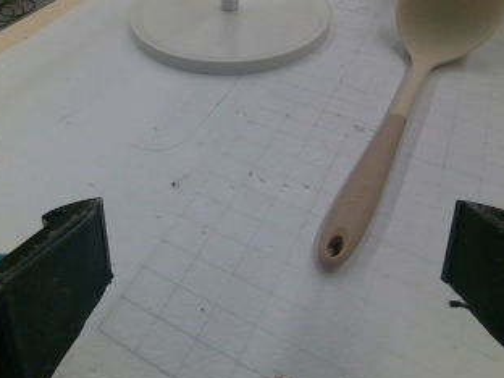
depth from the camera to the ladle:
12.4in
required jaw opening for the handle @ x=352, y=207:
0.8in
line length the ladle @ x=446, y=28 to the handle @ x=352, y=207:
8.9in
